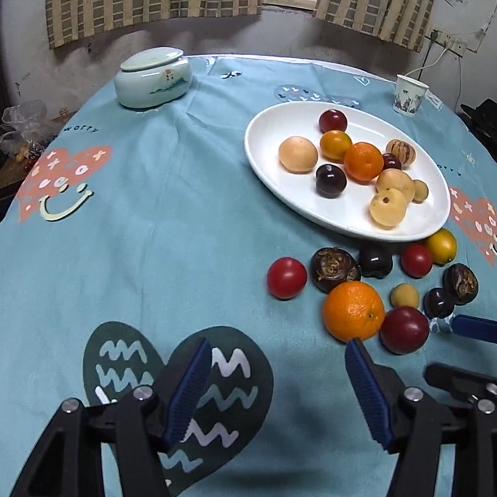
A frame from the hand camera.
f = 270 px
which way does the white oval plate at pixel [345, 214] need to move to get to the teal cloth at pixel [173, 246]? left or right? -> left
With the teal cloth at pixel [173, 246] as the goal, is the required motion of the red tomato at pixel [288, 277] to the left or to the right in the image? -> left
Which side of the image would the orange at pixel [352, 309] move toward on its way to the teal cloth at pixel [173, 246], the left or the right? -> left
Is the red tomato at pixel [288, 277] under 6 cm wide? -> Yes.
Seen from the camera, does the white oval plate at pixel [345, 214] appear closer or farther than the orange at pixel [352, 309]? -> farther
